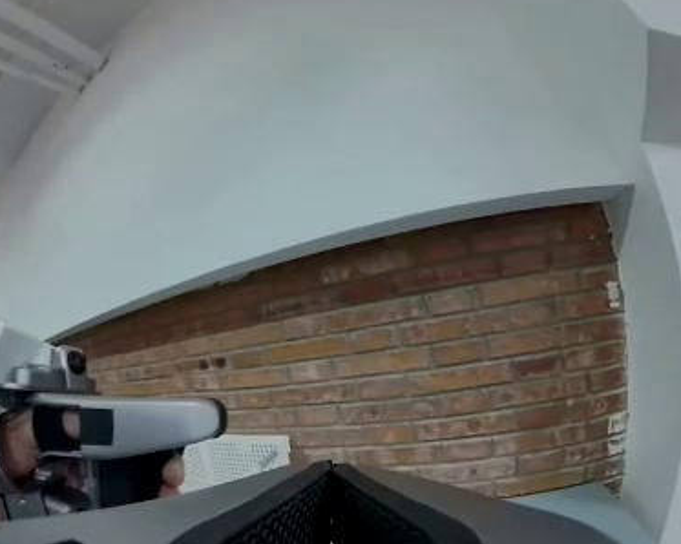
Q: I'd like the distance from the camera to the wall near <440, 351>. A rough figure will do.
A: 58 cm
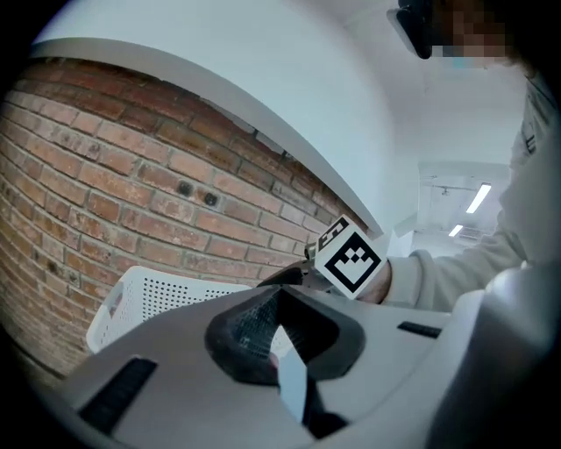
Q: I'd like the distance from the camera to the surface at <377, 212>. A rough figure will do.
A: 68 cm
